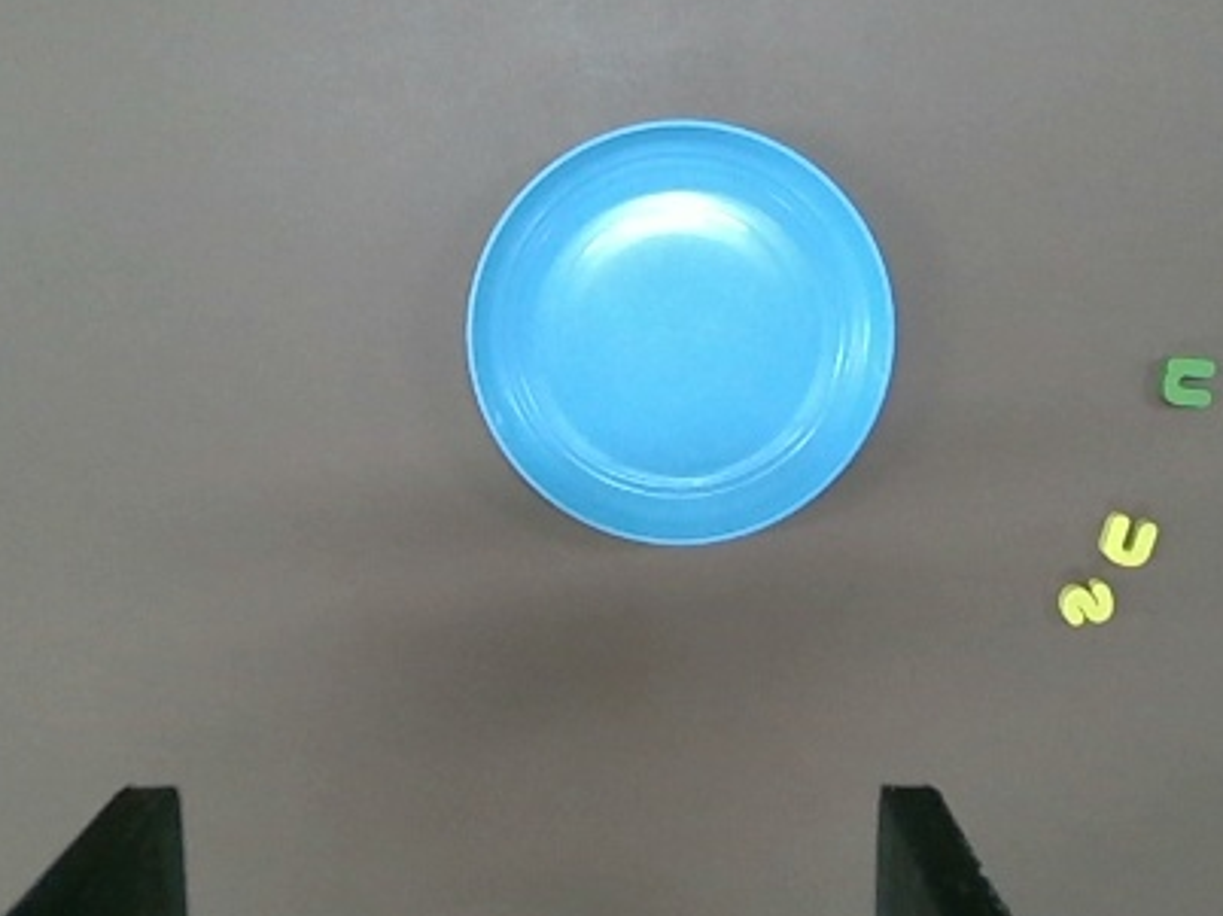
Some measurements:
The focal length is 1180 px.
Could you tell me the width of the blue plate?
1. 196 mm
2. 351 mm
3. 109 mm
1
